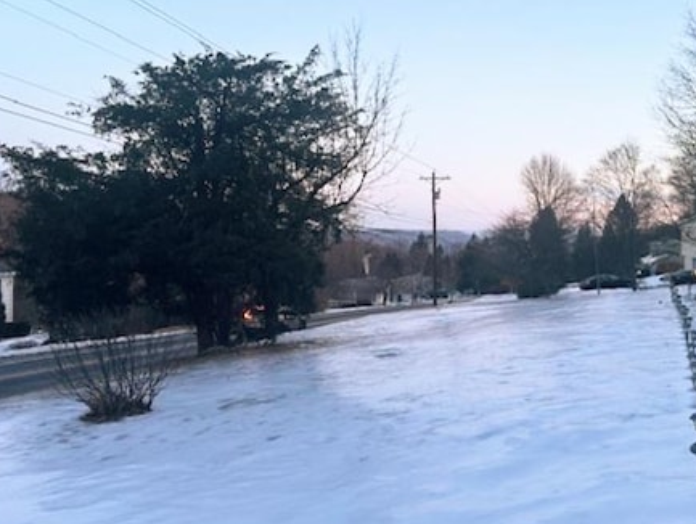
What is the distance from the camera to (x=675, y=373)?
8.42m

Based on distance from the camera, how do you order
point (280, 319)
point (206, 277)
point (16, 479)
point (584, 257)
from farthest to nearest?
point (584, 257) → point (280, 319) → point (206, 277) → point (16, 479)

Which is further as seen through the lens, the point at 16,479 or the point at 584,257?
the point at 584,257

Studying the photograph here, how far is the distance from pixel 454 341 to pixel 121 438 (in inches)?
322

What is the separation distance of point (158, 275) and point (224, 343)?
2590 millimetres

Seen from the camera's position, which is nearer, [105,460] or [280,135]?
[105,460]

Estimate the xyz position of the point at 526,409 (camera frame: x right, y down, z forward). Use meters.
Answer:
(1.65, 1.36, 7.25)

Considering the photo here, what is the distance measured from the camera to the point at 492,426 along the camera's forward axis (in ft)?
21.8

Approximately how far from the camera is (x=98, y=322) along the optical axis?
11.7 m

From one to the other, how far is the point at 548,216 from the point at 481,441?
6183cm

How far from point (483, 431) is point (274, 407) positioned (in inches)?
130

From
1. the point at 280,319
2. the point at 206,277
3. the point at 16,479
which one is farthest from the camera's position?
the point at 280,319

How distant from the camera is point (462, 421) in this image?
700cm

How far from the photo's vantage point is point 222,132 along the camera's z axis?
17.7m

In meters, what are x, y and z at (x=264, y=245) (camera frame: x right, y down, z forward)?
(-1.81, -0.37, 17.27)

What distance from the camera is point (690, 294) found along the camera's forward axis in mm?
26428

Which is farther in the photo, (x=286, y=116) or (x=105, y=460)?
(x=286, y=116)

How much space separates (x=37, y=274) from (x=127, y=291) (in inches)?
72.9

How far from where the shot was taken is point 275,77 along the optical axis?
60.1 ft

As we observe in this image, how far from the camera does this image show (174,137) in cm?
1767

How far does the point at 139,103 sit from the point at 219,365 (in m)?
6.39

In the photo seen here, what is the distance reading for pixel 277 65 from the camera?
60.0 feet

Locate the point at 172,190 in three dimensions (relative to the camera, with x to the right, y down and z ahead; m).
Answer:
(-3.80, -1.56, 17.36)
